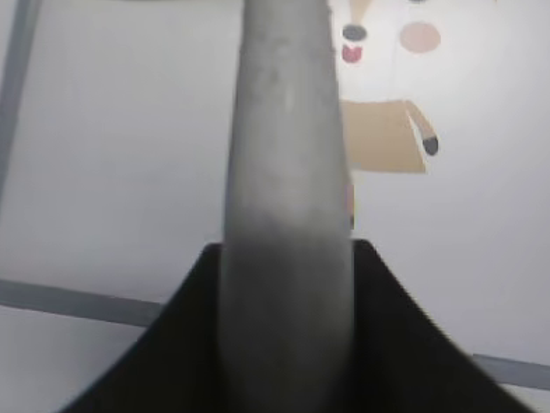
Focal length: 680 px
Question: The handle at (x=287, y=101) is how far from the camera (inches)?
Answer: 3.8 in

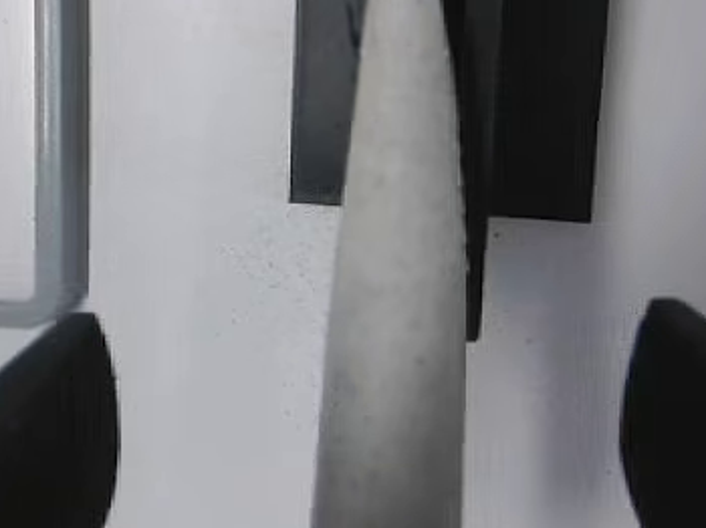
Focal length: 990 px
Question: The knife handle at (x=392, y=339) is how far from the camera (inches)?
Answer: 4.6 in

